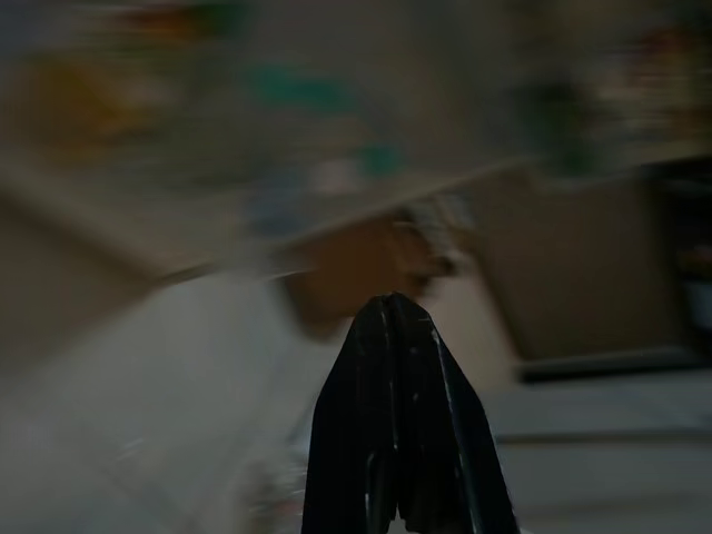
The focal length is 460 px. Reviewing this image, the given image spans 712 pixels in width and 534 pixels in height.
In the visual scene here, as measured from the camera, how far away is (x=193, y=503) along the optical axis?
0.805 m

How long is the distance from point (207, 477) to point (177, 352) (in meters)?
0.238

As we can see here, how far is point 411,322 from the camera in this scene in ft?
0.280

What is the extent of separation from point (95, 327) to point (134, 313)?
0.068 meters

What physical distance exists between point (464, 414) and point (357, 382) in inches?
0.72

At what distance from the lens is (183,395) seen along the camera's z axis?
83.7 centimetres

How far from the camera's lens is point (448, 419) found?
69mm

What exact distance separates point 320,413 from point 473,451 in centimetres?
2.6

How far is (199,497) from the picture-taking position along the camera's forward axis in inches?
32.05

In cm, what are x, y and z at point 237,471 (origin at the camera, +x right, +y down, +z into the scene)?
(-23.9, 40.0, 87.9)

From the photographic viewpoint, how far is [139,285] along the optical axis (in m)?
0.844

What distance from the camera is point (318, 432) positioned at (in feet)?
0.246

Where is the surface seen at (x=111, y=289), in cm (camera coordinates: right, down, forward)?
(-45.7, 4.5, 83.0)

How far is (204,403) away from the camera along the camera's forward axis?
2.815ft

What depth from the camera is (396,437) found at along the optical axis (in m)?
0.068

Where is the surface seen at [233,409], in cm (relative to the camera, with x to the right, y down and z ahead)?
(-25.3, 28.7, 90.1)
